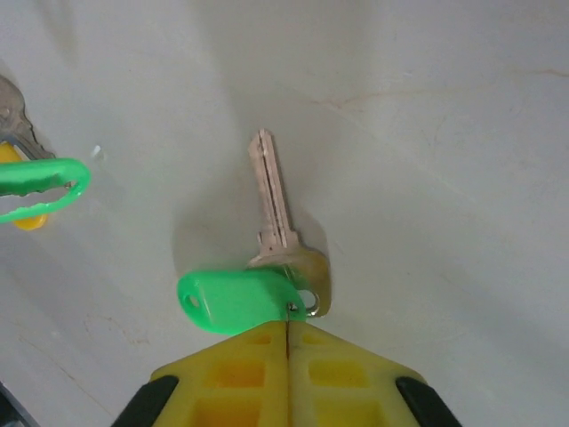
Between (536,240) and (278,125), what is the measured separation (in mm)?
65

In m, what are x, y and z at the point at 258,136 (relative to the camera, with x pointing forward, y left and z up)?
(0.095, 0.007, 0.021)

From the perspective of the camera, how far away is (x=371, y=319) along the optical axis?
9.5 cm

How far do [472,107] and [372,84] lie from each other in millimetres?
22

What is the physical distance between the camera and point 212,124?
10.0 centimetres

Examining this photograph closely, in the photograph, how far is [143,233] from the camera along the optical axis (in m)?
0.121

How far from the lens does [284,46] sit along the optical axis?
0.283 ft

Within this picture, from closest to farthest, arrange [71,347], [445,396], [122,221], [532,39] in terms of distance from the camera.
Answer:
[532,39] < [445,396] < [122,221] < [71,347]

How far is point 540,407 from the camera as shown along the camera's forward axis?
0.082 metres

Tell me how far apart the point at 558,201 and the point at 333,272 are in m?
0.053

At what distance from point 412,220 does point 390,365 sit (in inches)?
1.33

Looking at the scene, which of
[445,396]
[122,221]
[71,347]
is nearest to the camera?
[445,396]

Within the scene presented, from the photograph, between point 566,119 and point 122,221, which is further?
point 122,221

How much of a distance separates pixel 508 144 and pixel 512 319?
4.0 cm

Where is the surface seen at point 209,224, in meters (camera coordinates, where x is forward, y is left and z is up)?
(0.109, 0.023, -0.003)

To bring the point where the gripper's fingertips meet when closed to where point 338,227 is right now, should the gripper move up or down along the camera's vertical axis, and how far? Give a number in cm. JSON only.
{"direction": "up", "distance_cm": 3.0}

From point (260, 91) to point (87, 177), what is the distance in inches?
2.91

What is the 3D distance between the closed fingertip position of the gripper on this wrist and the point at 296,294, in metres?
0.012

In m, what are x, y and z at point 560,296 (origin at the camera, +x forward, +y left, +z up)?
(0.075, -0.060, -0.018)

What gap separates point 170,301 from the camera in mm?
124

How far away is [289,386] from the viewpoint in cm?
6.1

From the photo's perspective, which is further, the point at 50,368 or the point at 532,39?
the point at 50,368

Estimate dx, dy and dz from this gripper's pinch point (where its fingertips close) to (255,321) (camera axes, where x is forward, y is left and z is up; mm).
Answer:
(11, 10, 1)

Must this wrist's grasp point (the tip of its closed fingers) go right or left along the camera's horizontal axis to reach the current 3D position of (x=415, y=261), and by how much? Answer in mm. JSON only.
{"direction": "right", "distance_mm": 31}

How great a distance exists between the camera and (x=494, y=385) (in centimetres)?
8.5

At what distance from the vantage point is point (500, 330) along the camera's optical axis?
8.2 cm
